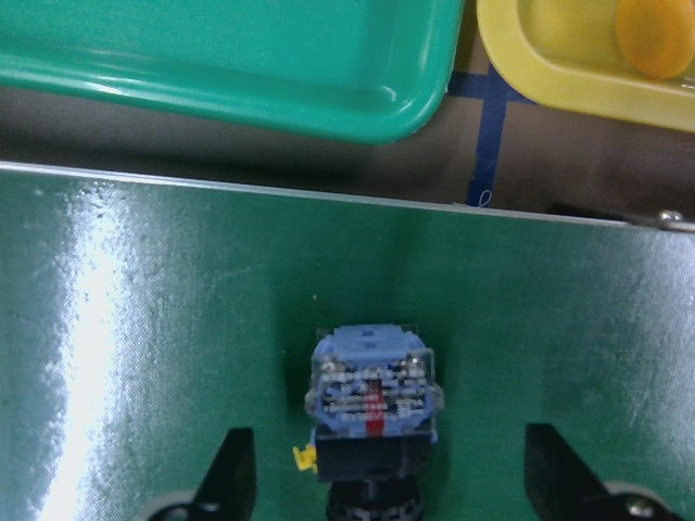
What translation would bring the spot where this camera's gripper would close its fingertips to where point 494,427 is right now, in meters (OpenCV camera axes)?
(0.036, -0.003, 0.005)

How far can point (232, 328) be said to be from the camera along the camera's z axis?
0.155 meters

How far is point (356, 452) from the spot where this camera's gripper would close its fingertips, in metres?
0.024

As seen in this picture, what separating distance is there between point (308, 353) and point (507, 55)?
0.125m

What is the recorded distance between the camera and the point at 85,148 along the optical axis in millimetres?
209

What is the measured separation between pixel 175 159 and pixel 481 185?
13.0cm

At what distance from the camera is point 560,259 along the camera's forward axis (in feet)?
0.504

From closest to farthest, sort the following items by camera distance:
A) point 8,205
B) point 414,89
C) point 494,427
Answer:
1. point 8,205
2. point 494,427
3. point 414,89

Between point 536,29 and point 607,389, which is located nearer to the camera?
point 607,389

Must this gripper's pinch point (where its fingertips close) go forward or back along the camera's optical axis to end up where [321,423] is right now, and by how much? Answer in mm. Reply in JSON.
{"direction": "back", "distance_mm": 19}

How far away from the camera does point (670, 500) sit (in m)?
0.173

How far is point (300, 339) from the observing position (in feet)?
0.513

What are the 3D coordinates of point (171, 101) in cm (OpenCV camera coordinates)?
(-6.4, -5.7, 18.2)

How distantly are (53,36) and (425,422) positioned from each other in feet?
0.655

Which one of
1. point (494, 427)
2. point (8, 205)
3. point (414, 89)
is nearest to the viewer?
point (8, 205)

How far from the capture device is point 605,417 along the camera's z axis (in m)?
0.166

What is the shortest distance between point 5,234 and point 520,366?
6.32 inches

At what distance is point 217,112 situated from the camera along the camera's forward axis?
18.3 cm

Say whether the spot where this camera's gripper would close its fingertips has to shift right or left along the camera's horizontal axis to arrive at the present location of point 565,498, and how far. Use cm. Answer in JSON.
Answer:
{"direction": "right", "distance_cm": 3.9}

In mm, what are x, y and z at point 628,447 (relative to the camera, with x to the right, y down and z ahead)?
(93, 63, 168)

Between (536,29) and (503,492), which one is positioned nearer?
(503,492)

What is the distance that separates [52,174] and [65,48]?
0.083 meters

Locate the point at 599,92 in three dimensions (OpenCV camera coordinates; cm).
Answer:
(9.1, -6.1, 18.4)

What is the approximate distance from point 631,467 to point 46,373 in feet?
0.633

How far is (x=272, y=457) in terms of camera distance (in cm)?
16.4

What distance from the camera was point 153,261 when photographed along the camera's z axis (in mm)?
150

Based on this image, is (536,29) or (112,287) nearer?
(112,287)
